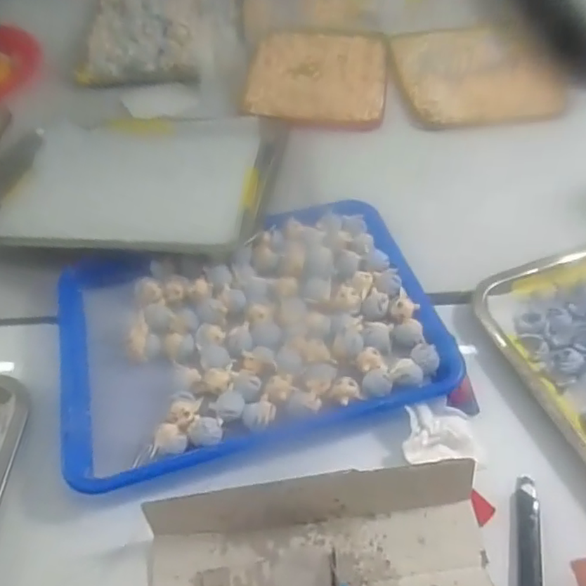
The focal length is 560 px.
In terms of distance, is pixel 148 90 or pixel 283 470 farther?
pixel 148 90

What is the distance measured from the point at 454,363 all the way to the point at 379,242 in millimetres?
151

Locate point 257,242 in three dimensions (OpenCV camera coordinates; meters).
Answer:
(-0.037, -0.052, 0.574)

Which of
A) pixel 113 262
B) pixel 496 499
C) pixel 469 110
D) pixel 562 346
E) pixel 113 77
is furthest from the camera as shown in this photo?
pixel 113 77

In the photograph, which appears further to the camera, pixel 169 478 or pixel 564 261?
pixel 564 261

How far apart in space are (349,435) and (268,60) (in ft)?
2.060

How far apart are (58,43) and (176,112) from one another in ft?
0.945

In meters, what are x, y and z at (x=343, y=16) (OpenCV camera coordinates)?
(0.085, -0.468, 0.943)

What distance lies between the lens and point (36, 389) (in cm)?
48.7

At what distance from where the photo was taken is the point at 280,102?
774 millimetres

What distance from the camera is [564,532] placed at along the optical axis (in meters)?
0.400

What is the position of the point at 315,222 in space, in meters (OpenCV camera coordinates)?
(0.024, -0.075, 0.588)

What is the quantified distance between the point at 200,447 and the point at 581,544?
11.25 inches

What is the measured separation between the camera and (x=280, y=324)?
509 millimetres

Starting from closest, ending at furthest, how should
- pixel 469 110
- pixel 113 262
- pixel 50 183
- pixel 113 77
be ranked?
pixel 113 262 < pixel 50 183 < pixel 469 110 < pixel 113 77

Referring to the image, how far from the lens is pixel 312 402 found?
1.489ft

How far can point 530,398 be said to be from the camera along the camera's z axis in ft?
1.543

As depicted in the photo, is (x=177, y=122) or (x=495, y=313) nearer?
(x=495, y=313)

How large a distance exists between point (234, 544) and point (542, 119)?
2.090 feet

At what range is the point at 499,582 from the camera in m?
0.385

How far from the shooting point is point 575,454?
1.423 feet

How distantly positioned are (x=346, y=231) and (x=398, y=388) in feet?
0.597

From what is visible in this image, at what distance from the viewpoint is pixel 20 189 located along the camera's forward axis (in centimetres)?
65.4
